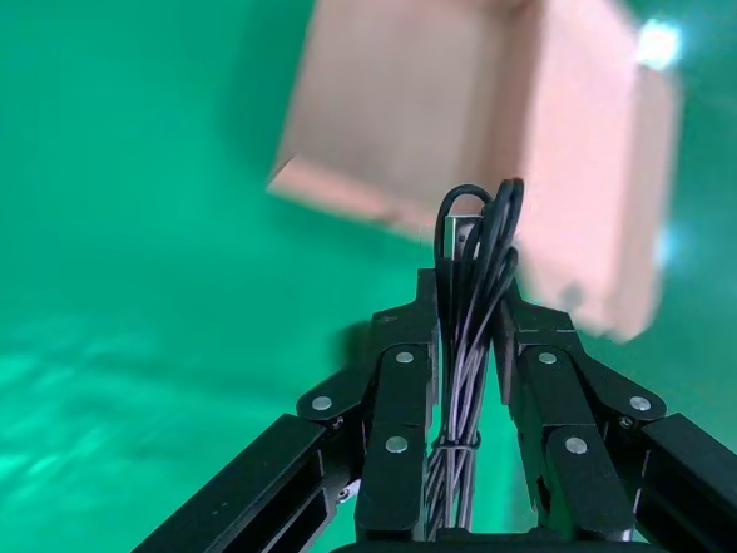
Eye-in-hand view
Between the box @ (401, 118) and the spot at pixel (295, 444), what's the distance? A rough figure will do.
Estimated: 39 cm.
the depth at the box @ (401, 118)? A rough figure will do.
It's roughly 44 cm from the lens.
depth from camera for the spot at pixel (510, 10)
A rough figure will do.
Roughly 49 cm from the viewpoint.
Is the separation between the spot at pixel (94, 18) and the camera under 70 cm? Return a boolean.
true
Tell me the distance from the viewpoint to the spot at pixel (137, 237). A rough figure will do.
The depth is 37 cm.
